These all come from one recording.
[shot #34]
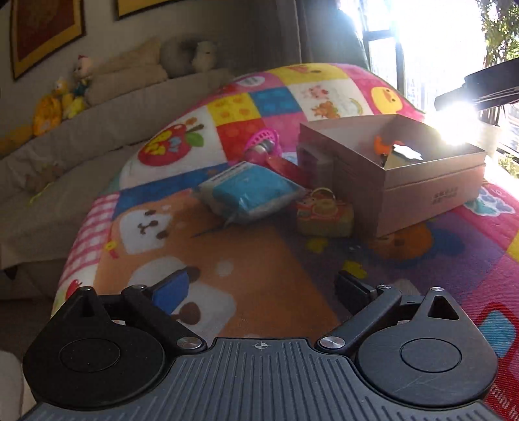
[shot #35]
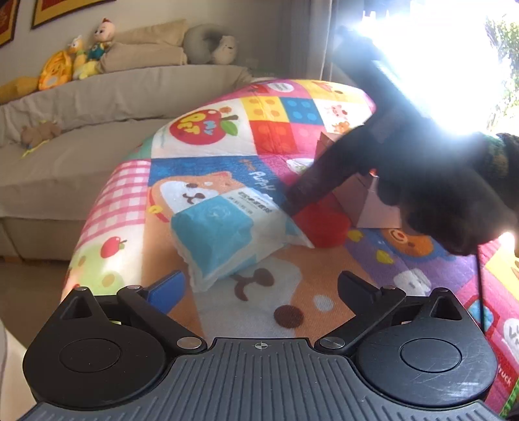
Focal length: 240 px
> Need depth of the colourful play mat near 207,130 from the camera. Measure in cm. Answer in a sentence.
The colourful play mat near 207,130 sits 45.2cm from the camera.
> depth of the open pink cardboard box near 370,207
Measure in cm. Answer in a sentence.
The camera sees the open pink cardboard box near 370,207 at a depth of 26.4cm.
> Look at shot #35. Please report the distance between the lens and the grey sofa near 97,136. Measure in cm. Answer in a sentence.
The picture puts the grey sofa near 97,136 at a depth of 79.5cm.
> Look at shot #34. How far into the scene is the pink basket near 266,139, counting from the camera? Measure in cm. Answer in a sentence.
Seen from the camera, the pink basket near 266,139 lies at a depth of 34.9cm.
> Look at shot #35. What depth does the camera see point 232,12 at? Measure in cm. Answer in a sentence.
Looking through the camera, point 232,12 is about 103.8cm away.
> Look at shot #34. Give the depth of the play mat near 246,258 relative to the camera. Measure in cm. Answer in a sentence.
The scene depth at the play mat near 246,258 is 21.6cm.
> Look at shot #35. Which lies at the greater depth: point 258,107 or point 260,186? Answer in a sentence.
Depth comparison of point 258,107 and point 260,186: the farther is point 258,107.
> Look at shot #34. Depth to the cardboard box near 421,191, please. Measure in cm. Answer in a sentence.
The cardboard box near 421,191 sits 19.3cm from the camera.
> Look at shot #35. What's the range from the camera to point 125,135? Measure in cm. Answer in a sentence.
The picture puts point 125,135 at a depth of 80.0cm.
